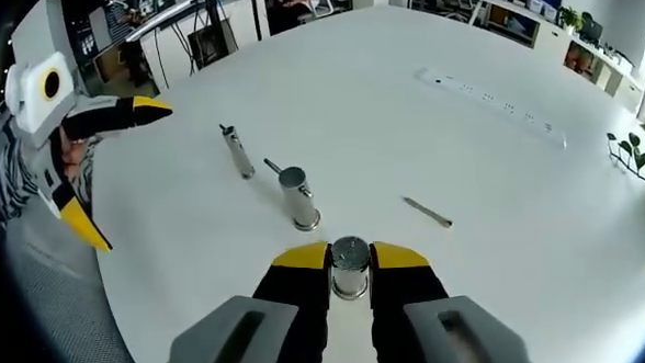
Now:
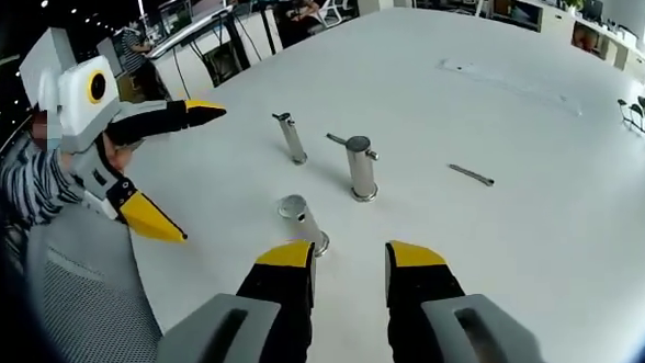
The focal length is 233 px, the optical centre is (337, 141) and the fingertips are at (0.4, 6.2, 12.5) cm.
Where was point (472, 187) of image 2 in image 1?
[426, 227]
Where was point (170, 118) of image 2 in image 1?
[118, 116]
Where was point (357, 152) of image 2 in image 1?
[289, 188]
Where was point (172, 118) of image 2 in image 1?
[120, 116]
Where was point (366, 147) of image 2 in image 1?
[300, 183]
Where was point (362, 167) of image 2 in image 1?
[297, 200]
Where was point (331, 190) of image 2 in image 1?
[273, 213]
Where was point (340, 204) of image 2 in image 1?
[280, 230]
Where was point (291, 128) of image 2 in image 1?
[234, 143]
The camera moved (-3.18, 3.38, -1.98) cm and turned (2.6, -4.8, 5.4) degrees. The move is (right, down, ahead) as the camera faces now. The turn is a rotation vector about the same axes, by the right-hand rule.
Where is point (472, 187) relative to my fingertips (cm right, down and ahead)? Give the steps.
Same point in image 1: (426, 227)
Lens distortion: noticeable, but triangulation still works here
With the camera's turn undone = (426, 227) rotated by (-2.6, 4.8, -5.4) degrees = (460, 233)
Parallax in y = 233 - 187 = 46 px
Pixels from centre = 233 - 141 = 92 px
Depth = (focal length * move down - pixels from centre * move ahead) / parallax = (233 * 3.38 - 92 * (-1.98)) / 46 = (787.54 - (-182.16)) / 46 = 969.7 / 46 = 21.1 cm
Right of the camera: about 14.0 cm
Down from the camera: about 4.8 cm
Offset = (right, down, depth) - fingertips = (14.0, 4.8, 21.1) - (0.4, 6.2, 12.5) = (13.6, -1.4, 8.6) cm
Between the fingers? no
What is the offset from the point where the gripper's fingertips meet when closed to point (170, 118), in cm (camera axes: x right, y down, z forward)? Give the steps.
Same point in image 1: (118, 116)
Lens distortion: too large to triangulate
Depth: about 19.4 cm
Right of the camera: about -17.2 cm
Down from the camera: about -2.3 cm
Offset = (right, down, depth) - fingertips = (-17.2, -2.3, 19.4) - (0.4, 6.2, 12.5) = (-17.6, -8.5, 6.9) cm
Between the fingers? no
